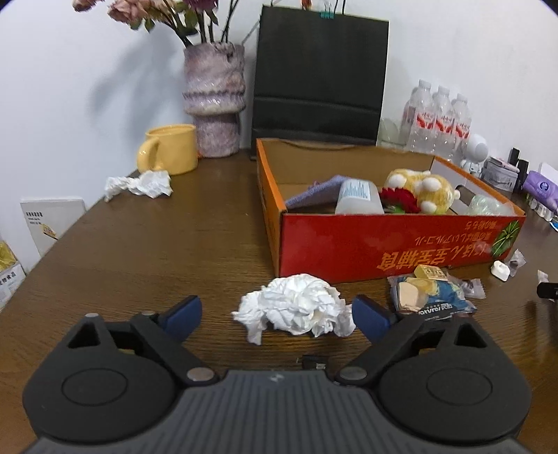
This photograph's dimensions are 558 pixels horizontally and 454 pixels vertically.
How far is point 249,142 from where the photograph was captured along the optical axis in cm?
57.9

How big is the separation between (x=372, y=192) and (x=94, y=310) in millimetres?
271

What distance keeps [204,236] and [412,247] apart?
0.21 m

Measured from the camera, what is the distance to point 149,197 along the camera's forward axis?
0.35 meters

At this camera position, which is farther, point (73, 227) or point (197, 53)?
point (197, 53)

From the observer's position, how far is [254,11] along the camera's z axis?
1.383ft

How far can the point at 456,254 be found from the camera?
22.6cm

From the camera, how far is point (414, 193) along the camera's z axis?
300mm

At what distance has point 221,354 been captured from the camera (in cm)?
15.8

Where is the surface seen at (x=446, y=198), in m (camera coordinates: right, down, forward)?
(0.211, -0.044, 0.276)

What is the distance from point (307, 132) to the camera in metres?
0.48

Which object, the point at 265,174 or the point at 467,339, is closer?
the point at 467,339

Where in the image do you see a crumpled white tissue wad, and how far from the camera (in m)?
(296, 307), 0.153 m

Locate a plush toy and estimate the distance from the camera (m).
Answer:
(418, 190), 0.294 m

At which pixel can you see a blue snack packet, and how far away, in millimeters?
[429,297], 172 millimeters

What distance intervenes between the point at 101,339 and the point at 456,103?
77.8 cm

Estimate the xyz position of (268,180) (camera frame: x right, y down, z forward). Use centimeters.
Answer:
(-0.8, -4.5, 21.9)

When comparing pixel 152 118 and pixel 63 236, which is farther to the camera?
pixel 152 118

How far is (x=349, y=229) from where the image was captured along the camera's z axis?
185 millimetres

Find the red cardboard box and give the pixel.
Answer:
(383,241)

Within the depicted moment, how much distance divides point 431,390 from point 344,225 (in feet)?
0.47
